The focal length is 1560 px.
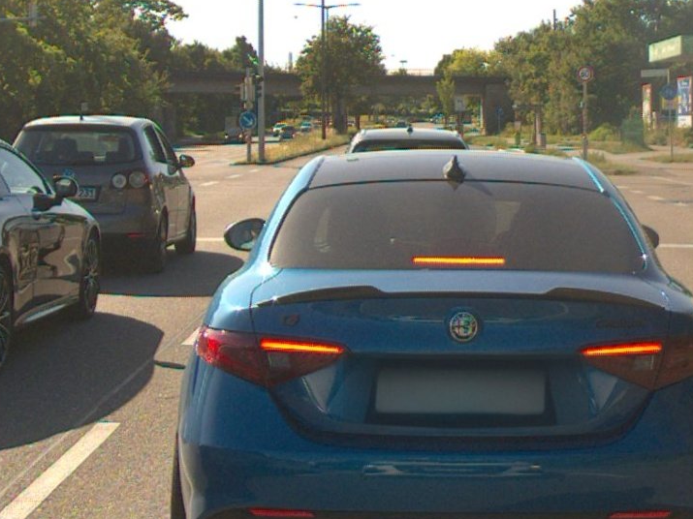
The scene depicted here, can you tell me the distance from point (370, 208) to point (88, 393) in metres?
4.27

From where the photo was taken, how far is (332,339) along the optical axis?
461 cm

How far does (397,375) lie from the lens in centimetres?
445

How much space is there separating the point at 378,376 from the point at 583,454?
64cm

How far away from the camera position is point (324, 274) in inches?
193

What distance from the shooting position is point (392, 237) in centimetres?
495

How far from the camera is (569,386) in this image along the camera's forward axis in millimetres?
4616

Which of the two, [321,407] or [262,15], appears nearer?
[321,407]

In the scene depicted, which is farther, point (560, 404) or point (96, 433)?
point (96, 433)

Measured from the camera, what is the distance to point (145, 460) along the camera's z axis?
292 inches

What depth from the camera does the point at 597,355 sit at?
462cm

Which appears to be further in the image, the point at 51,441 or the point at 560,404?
the point at 51,441

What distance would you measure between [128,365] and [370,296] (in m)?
5.80

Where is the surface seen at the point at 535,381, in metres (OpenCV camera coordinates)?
(0.55, 0.34, 4.60)

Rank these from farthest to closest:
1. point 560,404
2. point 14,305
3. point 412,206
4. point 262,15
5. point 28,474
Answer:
point 262,15
point 14,305
point 28,474
point 412,206
point 560,404

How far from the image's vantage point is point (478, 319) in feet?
14.9

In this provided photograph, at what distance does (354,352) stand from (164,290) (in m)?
10.3

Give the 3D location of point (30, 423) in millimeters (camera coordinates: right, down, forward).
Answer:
(-1626, 801, 8311)

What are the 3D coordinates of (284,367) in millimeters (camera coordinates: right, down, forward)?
(-177, 295, 4592)

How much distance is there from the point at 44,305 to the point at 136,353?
79 cm

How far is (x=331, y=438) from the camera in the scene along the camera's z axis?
4604 millimetres

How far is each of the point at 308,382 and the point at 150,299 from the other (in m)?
9.53

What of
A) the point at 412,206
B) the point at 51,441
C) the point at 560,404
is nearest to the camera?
the point at 560,404
